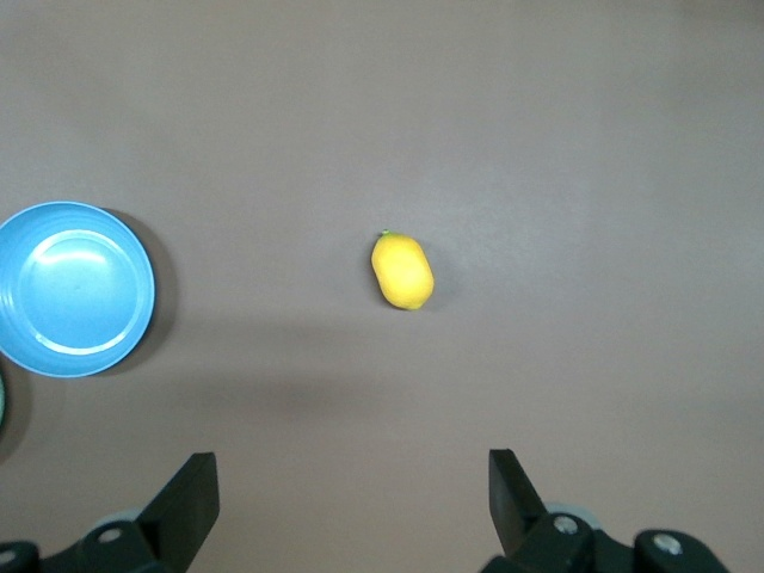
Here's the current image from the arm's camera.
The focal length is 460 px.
> Distance of the lemon from the lens?
49.4 cm
> Distance of the blue plate from the lens?
53.5 cm
> what length is the lemon
9.6 cm
> Hey, how wide's the lemon?
6.0 cm
